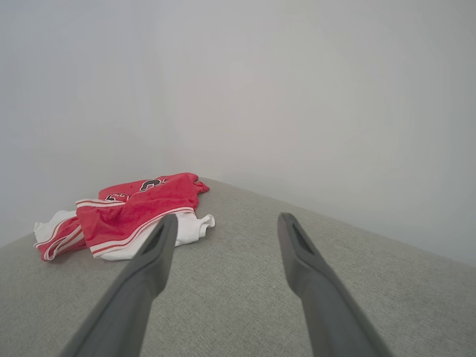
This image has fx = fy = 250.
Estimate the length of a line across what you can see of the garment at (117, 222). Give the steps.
Real size ≈ 26.5 cm
Opposite edges: (36, 238), (194, 208)
Size in pixels = √((194 − 36)² + (238 − 208)²) = 161 px
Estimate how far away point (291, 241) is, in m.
0.088
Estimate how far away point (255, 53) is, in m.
0.533
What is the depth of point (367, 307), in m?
0.240
